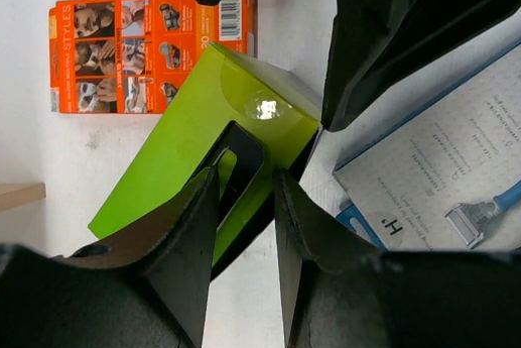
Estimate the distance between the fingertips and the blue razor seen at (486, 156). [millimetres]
Approx. 196 mm
